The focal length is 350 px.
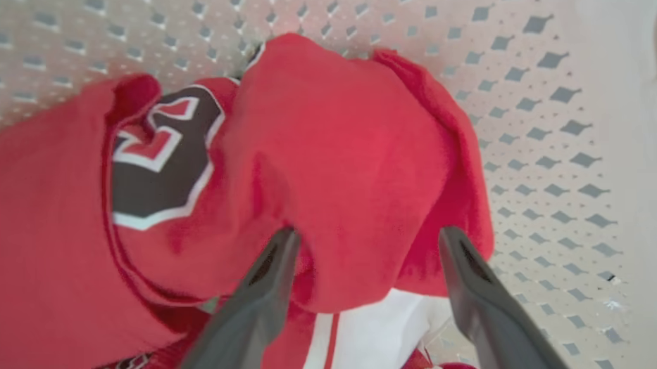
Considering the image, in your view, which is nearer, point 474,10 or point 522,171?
point 474,10

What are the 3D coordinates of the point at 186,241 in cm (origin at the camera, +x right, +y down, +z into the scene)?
(-4.4, 1.8, 11.0)

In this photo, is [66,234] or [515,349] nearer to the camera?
[515,349]

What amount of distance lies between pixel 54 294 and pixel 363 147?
0.108 metres

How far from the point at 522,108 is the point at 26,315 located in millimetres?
179

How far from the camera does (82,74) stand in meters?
0.132

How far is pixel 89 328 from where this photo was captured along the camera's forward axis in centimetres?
11.4

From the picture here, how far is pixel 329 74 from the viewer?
124 mm

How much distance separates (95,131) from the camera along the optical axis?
0.114 meters

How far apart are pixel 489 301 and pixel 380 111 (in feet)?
0.230

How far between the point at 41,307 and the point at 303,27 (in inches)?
5.36

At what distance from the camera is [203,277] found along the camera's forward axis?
0.356 feet

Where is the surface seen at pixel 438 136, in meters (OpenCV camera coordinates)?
(0.038, -0.017, 0.118)

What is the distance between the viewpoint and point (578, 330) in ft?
0.412

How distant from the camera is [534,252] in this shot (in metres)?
0.139

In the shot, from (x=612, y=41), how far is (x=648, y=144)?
0.032 m

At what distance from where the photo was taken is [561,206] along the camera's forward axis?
4.81 inches

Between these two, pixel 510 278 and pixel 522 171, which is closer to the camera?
pixel 522 171

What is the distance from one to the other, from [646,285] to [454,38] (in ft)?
0.359

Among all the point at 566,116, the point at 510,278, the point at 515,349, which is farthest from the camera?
the point at 510,278

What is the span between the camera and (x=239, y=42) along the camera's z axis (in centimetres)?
15.0

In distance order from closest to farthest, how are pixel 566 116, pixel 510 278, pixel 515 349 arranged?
pixel 515 349, pixel 566 116, pixel 510 278

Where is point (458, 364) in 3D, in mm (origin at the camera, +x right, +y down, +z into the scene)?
(66, 92, 163)
